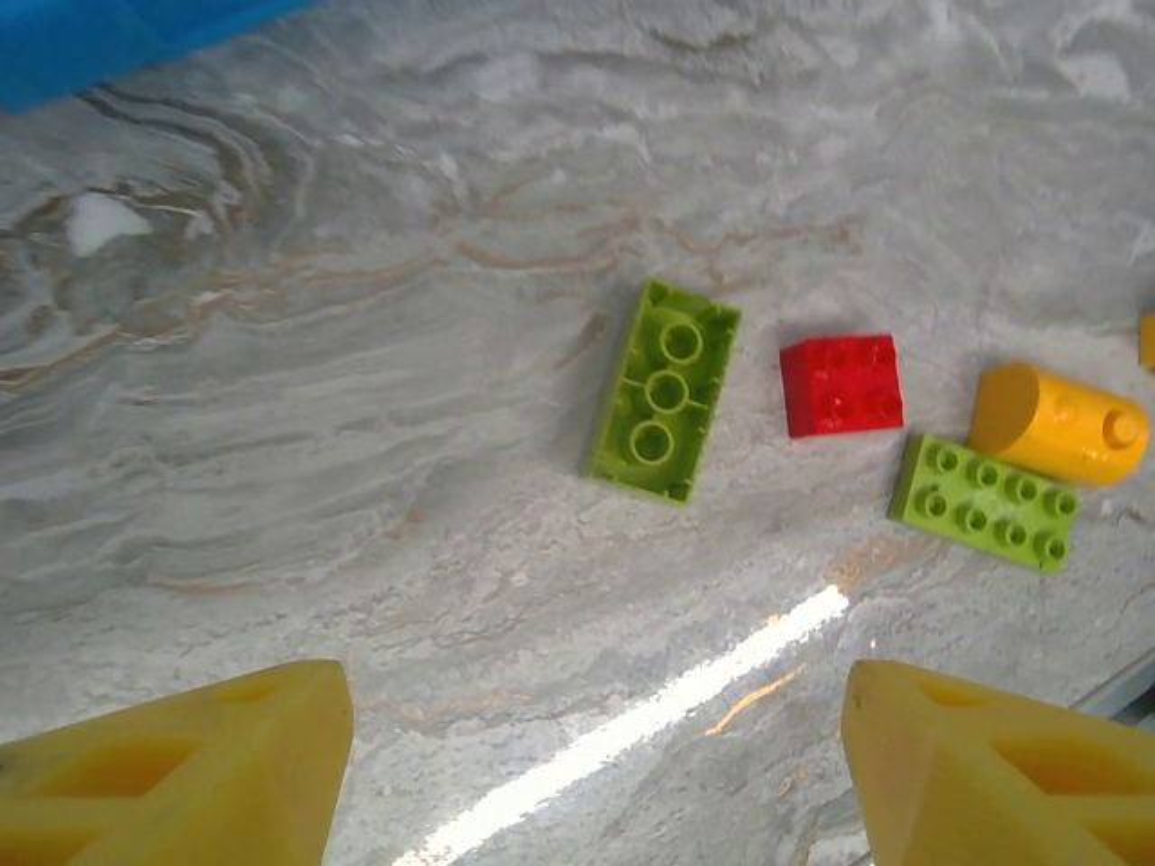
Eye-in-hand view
After mirroring the image left-to-right, is the red square on the left or right side? Return JSON. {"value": "left"}
If the green brick @ (666, 388) slides right in the image, does the sideways gap between it and the red square get smaller? Return JSON. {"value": "yes"}
Which border of the image, left or right, is farther from the green plate @ (986, 502)? Return JSON. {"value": "left"}
